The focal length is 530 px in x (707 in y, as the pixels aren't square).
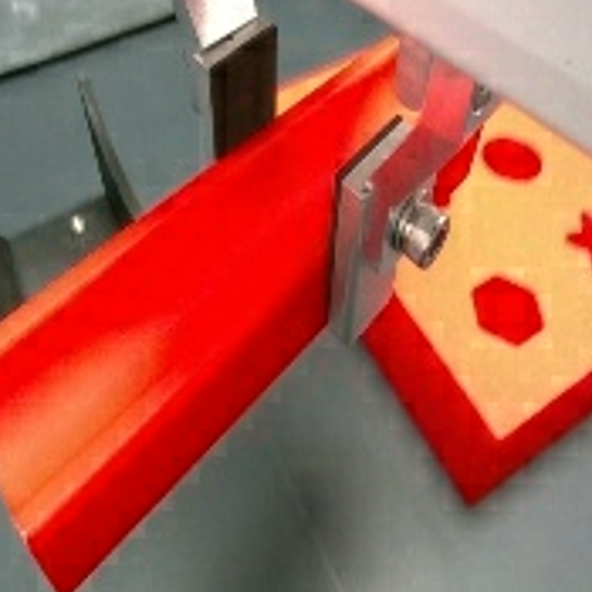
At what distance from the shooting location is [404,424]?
288 millimetres

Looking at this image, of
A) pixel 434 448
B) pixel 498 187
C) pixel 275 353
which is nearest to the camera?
pixel 275 353

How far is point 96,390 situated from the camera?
110mm

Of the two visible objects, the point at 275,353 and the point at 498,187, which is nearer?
the point at 275,353

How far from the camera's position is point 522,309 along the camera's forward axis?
0.266 m

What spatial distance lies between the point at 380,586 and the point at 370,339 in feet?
0.348

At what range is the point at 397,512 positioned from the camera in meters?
0.262

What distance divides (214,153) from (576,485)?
226 mm

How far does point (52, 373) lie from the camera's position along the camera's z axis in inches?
4.25

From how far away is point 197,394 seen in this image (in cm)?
12.0

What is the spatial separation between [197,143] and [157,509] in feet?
0.768

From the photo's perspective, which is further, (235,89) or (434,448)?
(434,448)

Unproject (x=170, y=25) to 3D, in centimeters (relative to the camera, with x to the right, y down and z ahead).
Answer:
(-12.1, -19.5, 51.7)

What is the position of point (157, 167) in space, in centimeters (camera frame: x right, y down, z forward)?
(-10.6, -7.3, 40.5)

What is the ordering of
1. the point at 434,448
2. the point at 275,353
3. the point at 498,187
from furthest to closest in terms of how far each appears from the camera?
1. the point at 498,187
2. the point at 434,448
3. the point at 275,353

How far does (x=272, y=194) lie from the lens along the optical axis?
0.143 metres

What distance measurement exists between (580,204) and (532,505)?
132mm

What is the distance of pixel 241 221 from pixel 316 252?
0.069 feet

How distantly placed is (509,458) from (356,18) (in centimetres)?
37.8

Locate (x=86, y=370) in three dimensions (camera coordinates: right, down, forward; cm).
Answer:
(-4.5, 1.2, 11.1)

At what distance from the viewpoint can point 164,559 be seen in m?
0.246

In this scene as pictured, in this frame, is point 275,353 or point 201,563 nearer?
point 275,353

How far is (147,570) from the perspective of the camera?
244mm
